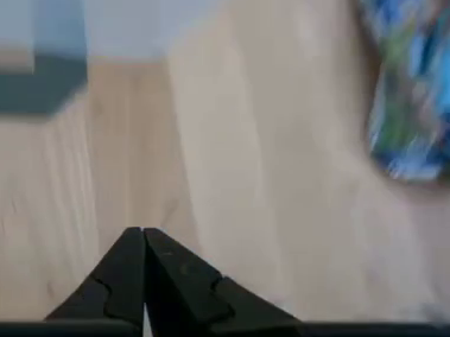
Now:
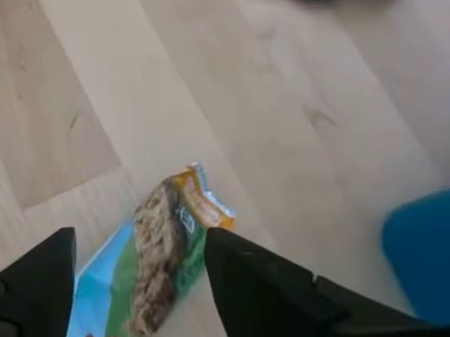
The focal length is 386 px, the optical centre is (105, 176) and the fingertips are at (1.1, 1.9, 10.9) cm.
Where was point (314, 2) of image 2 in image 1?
[391, 179]
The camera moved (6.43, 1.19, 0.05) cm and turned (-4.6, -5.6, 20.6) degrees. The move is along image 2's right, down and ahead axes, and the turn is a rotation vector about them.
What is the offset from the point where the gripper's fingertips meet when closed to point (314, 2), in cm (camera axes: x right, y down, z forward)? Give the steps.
Match in image 1: (391, 179)
Lens distortion: small
Without the rotation = (391, 179) rotated by (4.6, 5.6, -20.6) degrees = (433, 30)
Shift in x = 433 - 314 = 119 px
Pixels from centre = 433 - 105 = 328 px
Depth = (focal length * move right - pixels from centre * move ahead) / shift = (386 * 6.43 - 328 * 0.05) / 119 = (2481.98 - 16.4) / 119 = 2465.58 / 119 = 20.7 cm
Right of the camera = (x - centre x) * depth / focal length = (314 - 105) * 20.7 / 386 = 11.2 cm
Down from the camera = (y - centre y) * depth / focal length = (2 - 176) * 20.7 / 386 = -9.3 cm
Offset = (right, down, depth) - fingertips = (11.2, -9.3, 20.7) - (1.1, 1.9, 10.9) = (10.1, -11.2, 9.8) cm
Would the fingertips close on that exact spot? no
